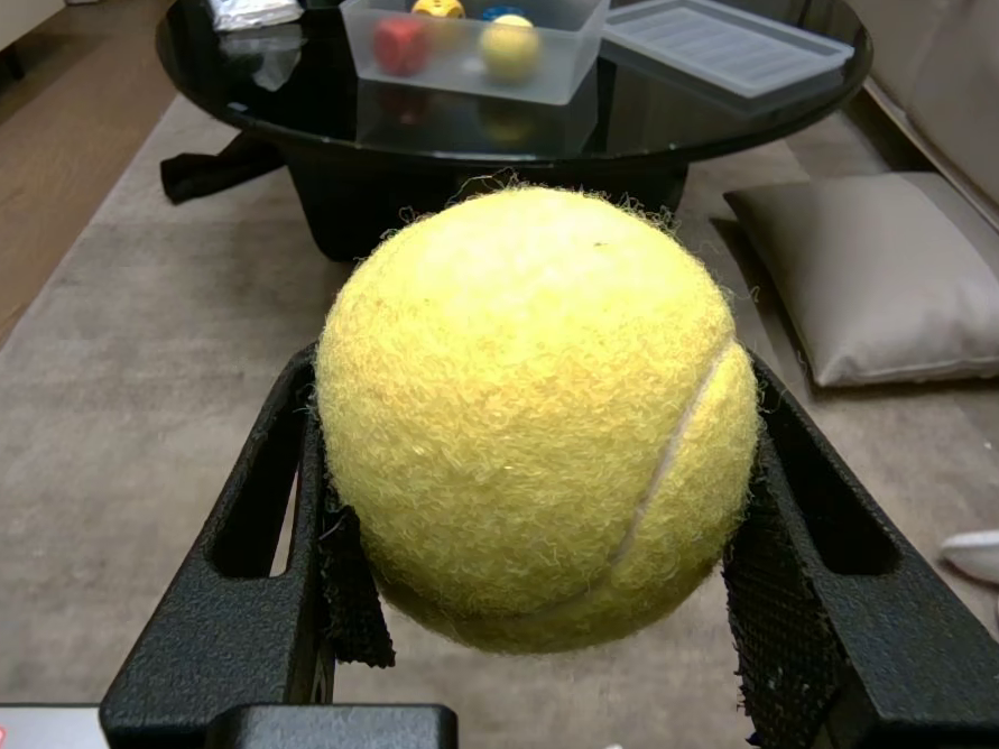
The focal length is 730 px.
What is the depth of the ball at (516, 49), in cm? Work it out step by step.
Physical size ≈ 5.8 cm
Endpoints: (480, 49), (538, 49)
Apparent size = 538 - 480 = 58 px
Distance from the camera = focal length * physical size / apparent size = 730 * 5.8 / 58 = 73.0 cm
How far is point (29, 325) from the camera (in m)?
1.158
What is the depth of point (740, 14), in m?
0.903
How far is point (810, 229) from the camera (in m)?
1.120
